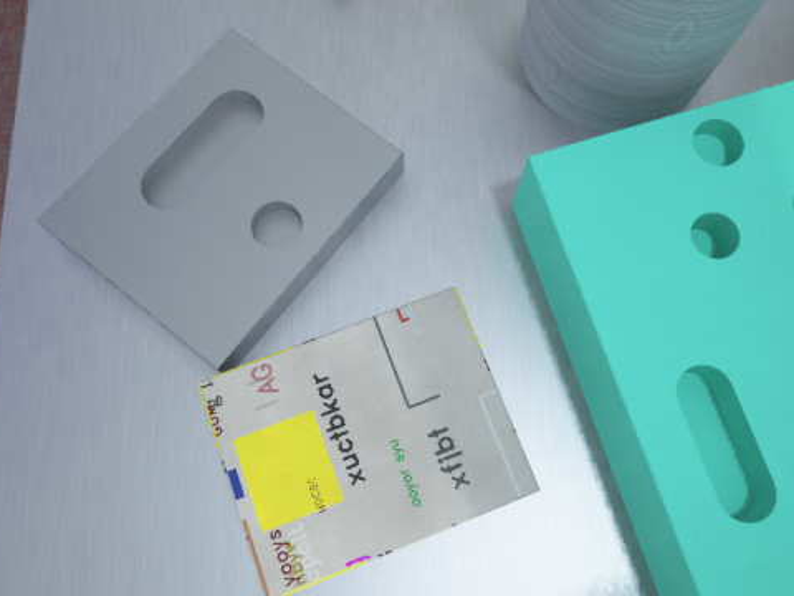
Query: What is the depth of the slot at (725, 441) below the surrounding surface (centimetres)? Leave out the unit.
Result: 1.4
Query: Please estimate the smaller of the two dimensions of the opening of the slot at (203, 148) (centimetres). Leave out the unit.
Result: 2.0
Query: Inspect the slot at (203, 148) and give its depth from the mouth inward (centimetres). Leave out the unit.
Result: 0.8
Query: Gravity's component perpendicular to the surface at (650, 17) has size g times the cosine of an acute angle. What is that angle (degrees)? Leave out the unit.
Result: 89
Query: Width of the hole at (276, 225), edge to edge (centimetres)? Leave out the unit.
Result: 1.8
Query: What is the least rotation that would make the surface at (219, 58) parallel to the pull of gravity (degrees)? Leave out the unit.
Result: 90
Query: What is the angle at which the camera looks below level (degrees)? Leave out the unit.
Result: 74
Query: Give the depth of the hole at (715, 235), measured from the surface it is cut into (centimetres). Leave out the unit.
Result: 1.5
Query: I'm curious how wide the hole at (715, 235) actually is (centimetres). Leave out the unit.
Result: 1.6
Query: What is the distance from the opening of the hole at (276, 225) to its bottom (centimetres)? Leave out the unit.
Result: 0.8
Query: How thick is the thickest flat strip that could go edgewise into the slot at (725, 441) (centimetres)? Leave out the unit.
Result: 1.7
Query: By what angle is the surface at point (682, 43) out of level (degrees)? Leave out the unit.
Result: 89
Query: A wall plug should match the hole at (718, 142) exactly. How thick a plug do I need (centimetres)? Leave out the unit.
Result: 1.7
